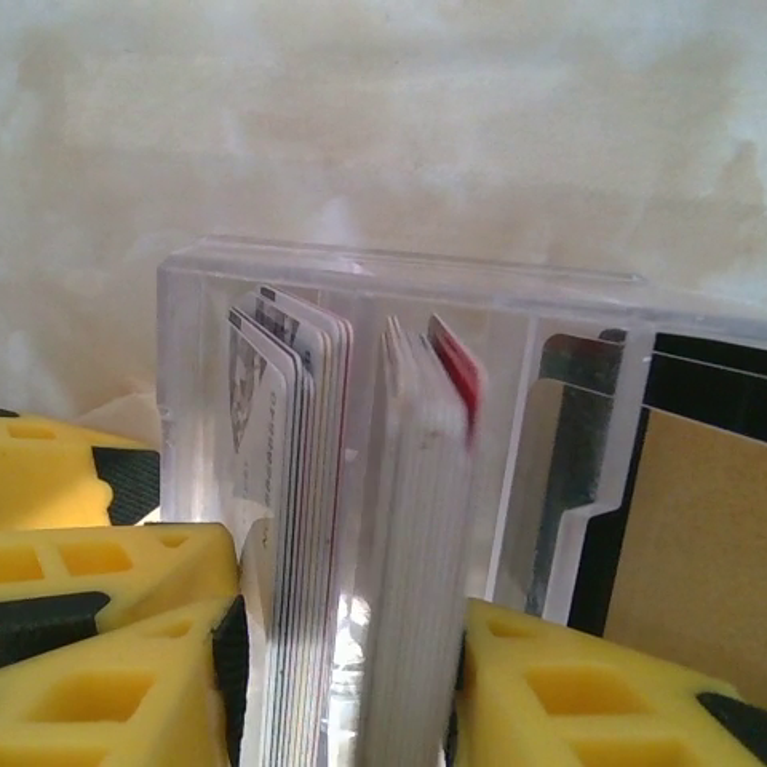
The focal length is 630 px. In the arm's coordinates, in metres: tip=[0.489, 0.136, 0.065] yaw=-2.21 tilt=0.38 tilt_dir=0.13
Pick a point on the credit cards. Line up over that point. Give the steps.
Credit cards: pixel (306, 480)
Spot straight below the gripper: (340, 627)
Offset right in the image: about -0.006 m
Offset up in the image: about 0.023 m
Image right, in the arm's axes = (cos(yaw), sin(yaw)) = (cos(-2.21), sin(-2.21)) = (-0.597, -0.803)
Image up, in the arm's axes = (-sin(yaw), cos(yaw)) = (0.803, -0.597)
Move = offset right * image right + offset up * image up = -0.006 * (-0.597, -0.803) + 0.023 * (0.803, -0.597) = (0.022, -0.009) m
Target = tip + move = (0.489, 0.136) + (0.022, -0.009) = (0.511, 0.127) m
Length of the move = sqrt(0.022^2 + (-0.009)^2) = 0.024 m
Lined up already (within 0.02 m)? 0.024 >= 0.02, so no
